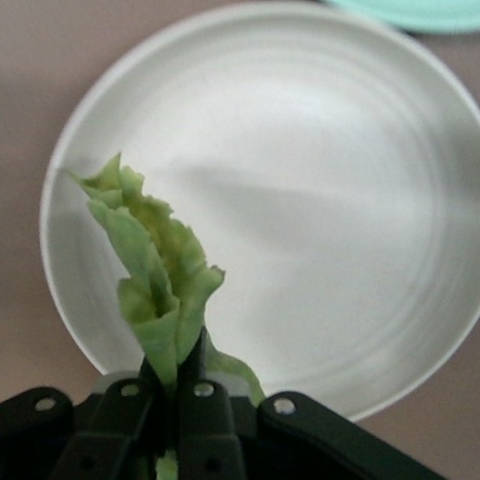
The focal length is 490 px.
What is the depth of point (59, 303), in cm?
21.1
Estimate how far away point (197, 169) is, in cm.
21.5
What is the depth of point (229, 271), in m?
0.23
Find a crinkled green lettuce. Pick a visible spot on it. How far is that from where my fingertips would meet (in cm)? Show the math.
Where the fingertips would meet: pixel (179, 368), depth ≈ 16.4 cm
Crinkled green lettuce: pixel (168, 286), depth ≈ 12.8 cm
Ahead = object depth − fingertip depth = 12.8 − 16.4 = -3.6 cm
Right of the fingertips ≈ 0.0 cm
Down from the fingertips ≈ -3.5 cm
Total distance = √(ahead² + right² + down²) = √((-3.6)² + 0.0² + (-3.5)²) = 5.0 cm
